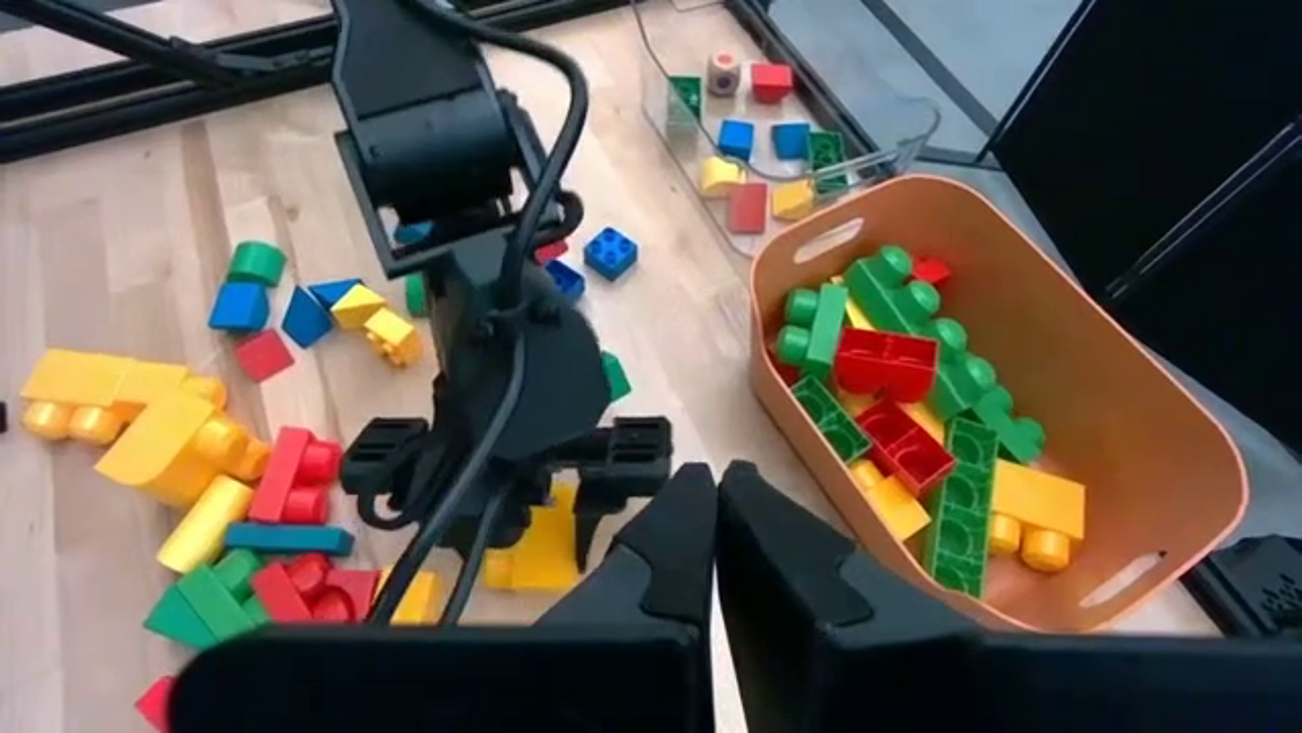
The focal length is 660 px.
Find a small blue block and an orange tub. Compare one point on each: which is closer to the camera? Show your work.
Small blue block: pixel (241, 308), depth ≈ 48.6 cm
Orange tub: pixel (1136, 444), depth ≈ 41.0 cm
Comparison: 41.0 < 48.6
Closer to the camera: orange tub
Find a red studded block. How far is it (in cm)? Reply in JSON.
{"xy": [265, 357], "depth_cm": 48.9}
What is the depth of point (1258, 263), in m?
1.22
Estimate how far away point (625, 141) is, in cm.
61.7
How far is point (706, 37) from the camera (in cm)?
69.5
